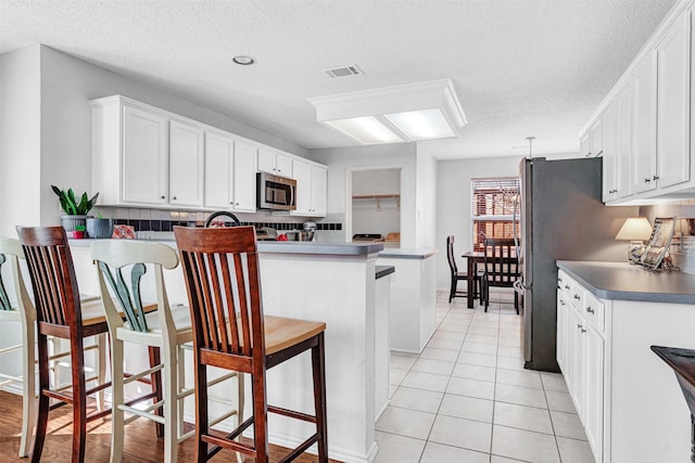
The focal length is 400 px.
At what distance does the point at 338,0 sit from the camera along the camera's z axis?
2154mm

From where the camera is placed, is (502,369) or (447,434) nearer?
(447,434)

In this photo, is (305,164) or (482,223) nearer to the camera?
(305,164)

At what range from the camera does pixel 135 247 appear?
155 centimetres

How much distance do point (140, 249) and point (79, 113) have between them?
2.00m

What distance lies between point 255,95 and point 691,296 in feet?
11.2

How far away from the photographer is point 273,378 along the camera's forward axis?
2080mm

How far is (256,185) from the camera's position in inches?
177

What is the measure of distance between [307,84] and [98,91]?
1596mm

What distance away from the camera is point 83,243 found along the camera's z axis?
252 cm

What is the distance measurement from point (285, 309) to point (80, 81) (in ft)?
7.77

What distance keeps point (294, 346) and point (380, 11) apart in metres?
1.86

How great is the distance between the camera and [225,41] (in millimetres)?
2611

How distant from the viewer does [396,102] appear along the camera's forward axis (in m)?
3.44

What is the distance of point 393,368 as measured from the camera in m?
3.24

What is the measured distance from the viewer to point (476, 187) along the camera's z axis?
6996mm

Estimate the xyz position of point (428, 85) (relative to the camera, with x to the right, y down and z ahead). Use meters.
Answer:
(0.67, -1.21, 3.31)

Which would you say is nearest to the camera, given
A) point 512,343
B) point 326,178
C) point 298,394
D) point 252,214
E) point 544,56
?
point 298,394

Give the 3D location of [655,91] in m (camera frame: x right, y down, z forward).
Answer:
(1.67, -0.76, 2.18)

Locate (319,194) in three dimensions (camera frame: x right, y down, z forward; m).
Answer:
(-0.41, -0.54, 5.91)

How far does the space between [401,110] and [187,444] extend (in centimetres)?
283

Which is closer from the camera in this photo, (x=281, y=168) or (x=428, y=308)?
(x=428, y=308)

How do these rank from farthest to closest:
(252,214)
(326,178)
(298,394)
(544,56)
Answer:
(326,178) > (252,214) > (544,56) > (298,394)
